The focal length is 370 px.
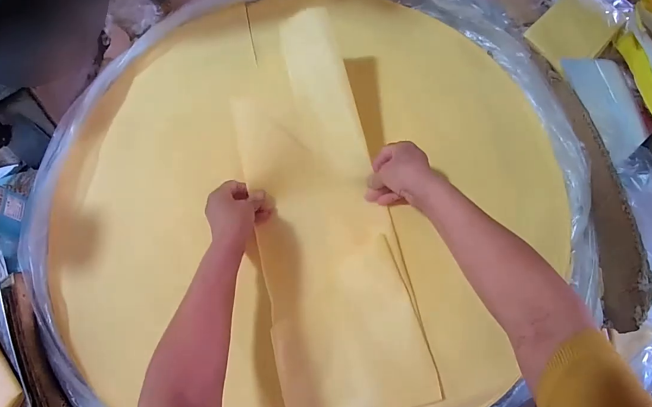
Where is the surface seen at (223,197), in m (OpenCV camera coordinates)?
(-0.129, -0.007, 0.452)

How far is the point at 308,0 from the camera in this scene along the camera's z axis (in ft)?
2.05

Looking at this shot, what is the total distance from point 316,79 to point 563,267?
451 mm

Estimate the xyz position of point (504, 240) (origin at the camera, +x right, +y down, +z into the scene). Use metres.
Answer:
(0.171, 0.035, 0.322)

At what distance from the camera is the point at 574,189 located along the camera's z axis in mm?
446

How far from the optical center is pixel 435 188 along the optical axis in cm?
38.1

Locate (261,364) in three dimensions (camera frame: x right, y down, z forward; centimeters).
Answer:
(-8.1, 20.2, 42.7)

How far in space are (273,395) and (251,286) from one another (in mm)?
150

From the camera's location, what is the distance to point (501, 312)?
0.30 meters

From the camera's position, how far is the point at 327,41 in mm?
518

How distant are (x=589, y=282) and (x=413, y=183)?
30.8cm

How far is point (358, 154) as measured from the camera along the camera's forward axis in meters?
0.51

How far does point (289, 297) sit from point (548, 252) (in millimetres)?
378

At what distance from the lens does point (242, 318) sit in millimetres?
461

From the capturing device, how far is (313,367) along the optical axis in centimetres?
42.2

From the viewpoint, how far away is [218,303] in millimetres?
363

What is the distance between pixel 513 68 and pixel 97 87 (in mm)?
780

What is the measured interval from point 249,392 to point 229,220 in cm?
22.0
